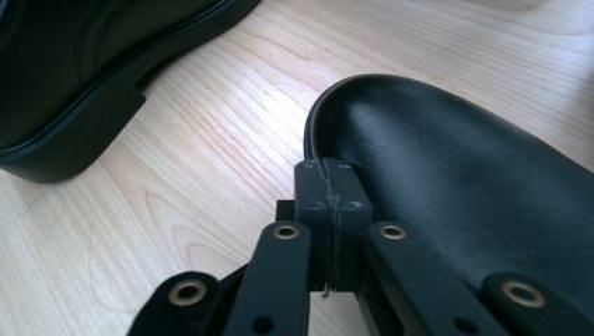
The spot at (341, 17) is at a depth of 20.1 cm.
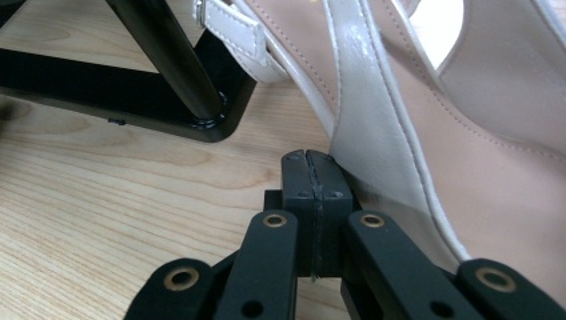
The spot at (134, 28) is at a depth of 9.3 cm.
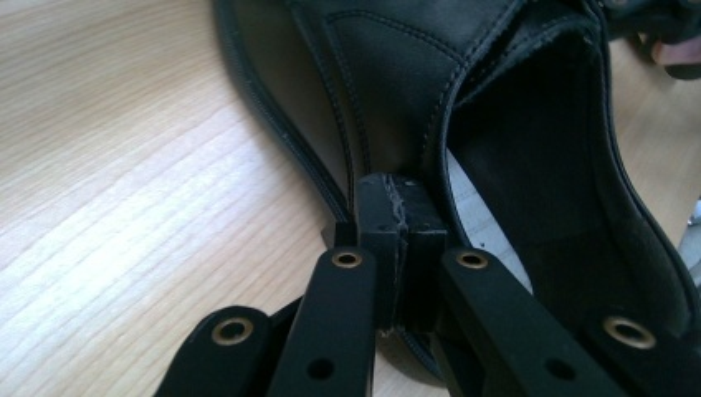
The spot at (402, 196) is at a depth of 9.8 cm.
